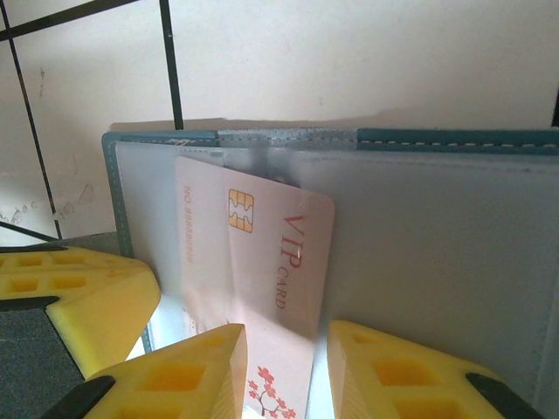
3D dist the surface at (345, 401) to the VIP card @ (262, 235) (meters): 0.047
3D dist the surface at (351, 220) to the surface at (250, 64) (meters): 0.050
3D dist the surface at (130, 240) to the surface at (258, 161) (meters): 0.075
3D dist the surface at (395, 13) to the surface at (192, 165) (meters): 0.070
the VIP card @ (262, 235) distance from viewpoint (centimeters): 9.9
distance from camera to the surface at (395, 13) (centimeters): 7.1
